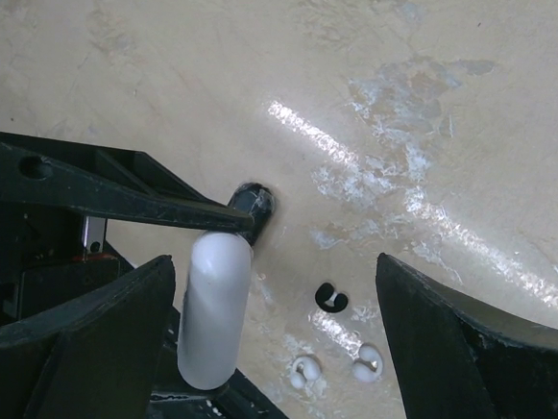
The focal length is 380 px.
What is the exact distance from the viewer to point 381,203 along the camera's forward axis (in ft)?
1.041

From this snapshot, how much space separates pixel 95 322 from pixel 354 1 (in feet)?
1.173

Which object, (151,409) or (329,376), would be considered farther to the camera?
(151,409)

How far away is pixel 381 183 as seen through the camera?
31.9cm

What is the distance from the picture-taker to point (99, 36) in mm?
436

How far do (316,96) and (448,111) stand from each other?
4.48 inches

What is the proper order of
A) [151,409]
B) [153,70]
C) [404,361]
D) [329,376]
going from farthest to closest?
[153,70]
[151,409]
[329,376]
[404,361]

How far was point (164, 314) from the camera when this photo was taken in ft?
0.438

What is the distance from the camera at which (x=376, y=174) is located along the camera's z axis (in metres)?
0.322

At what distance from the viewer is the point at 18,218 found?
15.2 centimetres

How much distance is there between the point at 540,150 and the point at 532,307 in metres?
0.118

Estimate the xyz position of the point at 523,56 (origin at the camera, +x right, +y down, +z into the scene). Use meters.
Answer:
(0.193, -0.121, 0.298)

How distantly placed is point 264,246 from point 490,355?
281 millimetres

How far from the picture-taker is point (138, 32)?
16.51 inches

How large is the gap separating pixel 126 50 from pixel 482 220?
0.399 m

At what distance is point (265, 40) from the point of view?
1.212ft

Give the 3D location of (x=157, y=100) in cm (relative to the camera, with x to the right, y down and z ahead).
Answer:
(-12.8, -11.5, 40.0)

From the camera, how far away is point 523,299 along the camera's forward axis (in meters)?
0.278

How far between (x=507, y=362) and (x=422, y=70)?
1.006ft

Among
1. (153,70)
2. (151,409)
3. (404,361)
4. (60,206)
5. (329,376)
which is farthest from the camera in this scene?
(153,70)

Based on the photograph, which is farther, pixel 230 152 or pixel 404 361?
pixel 230 152

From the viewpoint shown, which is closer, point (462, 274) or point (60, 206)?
point (60, 206)

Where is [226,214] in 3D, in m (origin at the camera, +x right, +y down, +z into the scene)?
(-0.021, 0.002, 0.149)
